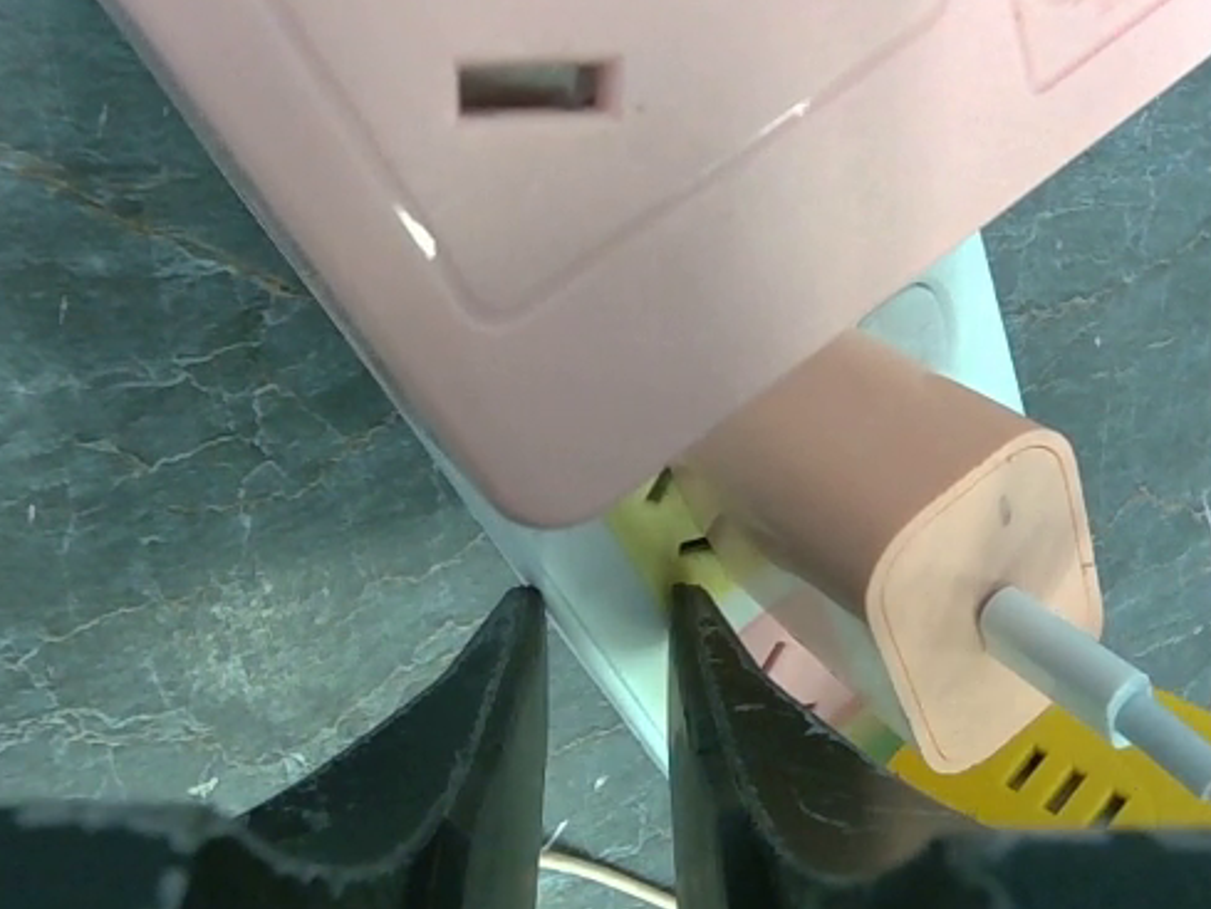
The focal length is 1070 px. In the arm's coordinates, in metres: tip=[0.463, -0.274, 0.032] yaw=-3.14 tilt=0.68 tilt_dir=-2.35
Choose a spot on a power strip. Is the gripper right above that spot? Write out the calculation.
Power strip: at (937, 318)
Where the gripper would land: (602, 610)
Offset right in the image ≈ 0.051 m
Offset up in the image ≈ 0.036 m
Image right, in the arm's axes = (cos(yaw), sin(yaw)) = (cos(-3.14), sin(-3.14)) = (-1.000, -0.002)
Image up, in the arm's axes = (-sin(yaw), cos(yaw)) = (0.002, -1.000)
Move = offset right × image right + offset up × image up = 0.051 × (-1.000, -0.002) + 0.036 × (0.002, -1.000) = (-0.051, -0.036) m
Target = tip + move = (0.463, -0.274) + (-0.051, -0.036) = (0.412, -0.310) m
Length of the move = √((-0.051)² + (-0.036)²) = 0.062 m
Lined up (within 0.02 m)? 0.062 ≥ 0.02, so no
